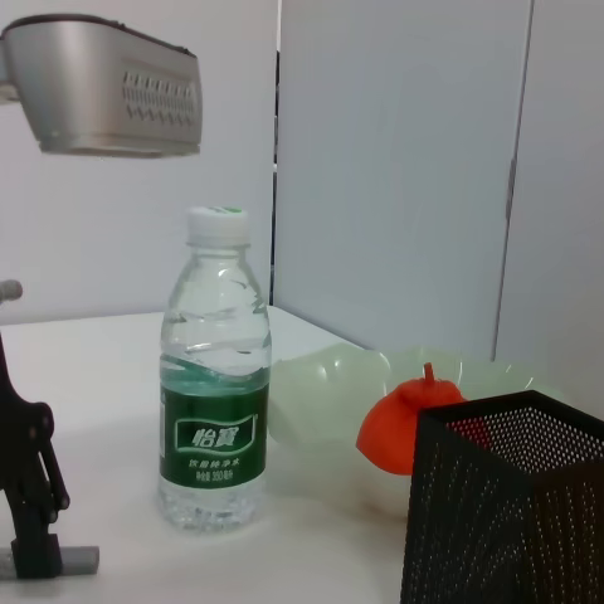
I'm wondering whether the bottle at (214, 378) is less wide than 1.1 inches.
No
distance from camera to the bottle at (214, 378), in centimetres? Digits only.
40.6
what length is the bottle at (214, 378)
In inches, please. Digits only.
7.0
